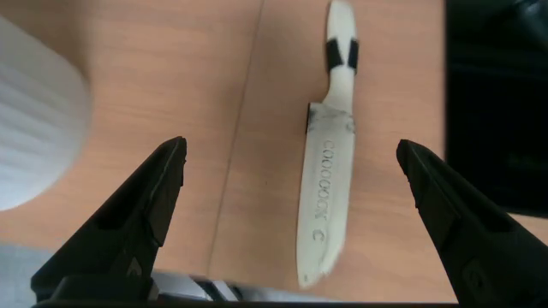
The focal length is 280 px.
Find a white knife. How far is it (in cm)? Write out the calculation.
Pixel: (330, 128)
Edge pixels: (306, 142), (354, 147)
Size in the image = √((354 − 306)² + (147 − 142)²) = 48 px
True size ≈ 4.5 cm
Distance = focal length × true size ÷ size in the image = 280 × 4.5 ÷ 48 = 26.2 cm
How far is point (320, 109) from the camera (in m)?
0.272
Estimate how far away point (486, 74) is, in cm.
29.4
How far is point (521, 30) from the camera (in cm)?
30.6
